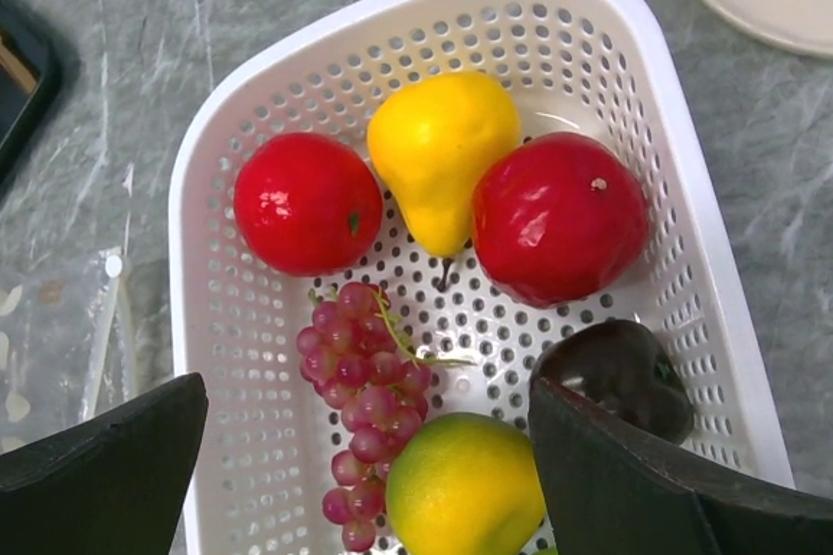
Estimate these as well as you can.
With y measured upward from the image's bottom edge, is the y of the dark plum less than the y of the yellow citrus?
No
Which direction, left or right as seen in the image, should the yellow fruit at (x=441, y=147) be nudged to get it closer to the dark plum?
Right
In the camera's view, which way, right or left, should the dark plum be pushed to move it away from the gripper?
Right
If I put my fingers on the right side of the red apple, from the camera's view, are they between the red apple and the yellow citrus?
Yes
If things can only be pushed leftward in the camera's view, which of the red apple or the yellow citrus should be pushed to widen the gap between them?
The red apple
